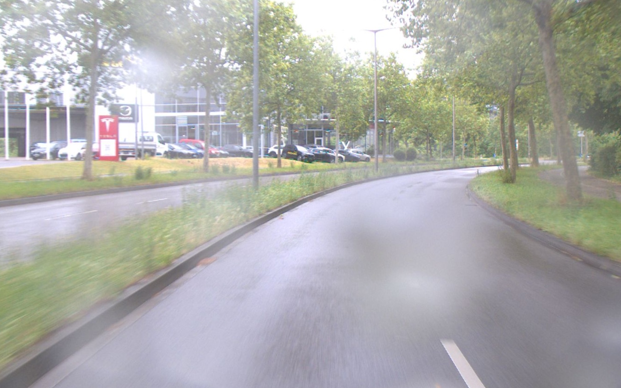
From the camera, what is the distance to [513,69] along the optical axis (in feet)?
116

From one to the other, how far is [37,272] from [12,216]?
12310mm

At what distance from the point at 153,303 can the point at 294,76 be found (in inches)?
1995

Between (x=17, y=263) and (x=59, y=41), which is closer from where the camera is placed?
(x=17, y=263)

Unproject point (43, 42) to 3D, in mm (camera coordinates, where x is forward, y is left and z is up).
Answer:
(28298, 10093, 5469)

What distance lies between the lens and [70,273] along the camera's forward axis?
7462 millimetres

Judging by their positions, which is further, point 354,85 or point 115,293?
point 354,85

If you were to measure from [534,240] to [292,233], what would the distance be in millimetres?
5211

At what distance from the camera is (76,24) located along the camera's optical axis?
108 feet

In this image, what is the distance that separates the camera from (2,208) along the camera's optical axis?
21.4 metres

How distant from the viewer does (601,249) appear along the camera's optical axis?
39.0 ft

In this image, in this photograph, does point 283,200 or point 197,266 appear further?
point 283,200

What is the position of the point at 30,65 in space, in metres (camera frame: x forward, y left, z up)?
(29.78, 11.10, 4.86)

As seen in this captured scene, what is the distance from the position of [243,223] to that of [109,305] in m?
8.58

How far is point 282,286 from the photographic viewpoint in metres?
9.31

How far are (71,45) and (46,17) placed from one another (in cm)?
439

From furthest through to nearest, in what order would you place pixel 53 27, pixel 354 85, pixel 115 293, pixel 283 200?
pixel 354 85
pixel 53 27
pixel 283 200
pixel 115 293

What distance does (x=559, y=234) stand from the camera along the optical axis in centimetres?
1455

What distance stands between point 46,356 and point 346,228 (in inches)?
474

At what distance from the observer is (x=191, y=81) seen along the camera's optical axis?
147ft

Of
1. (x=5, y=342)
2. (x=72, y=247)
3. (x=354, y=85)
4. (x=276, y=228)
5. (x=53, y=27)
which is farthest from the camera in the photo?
(x=354, y=85)

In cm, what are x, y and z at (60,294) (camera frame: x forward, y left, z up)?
(647, 213, -82)

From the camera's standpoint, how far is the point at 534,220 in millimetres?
17231
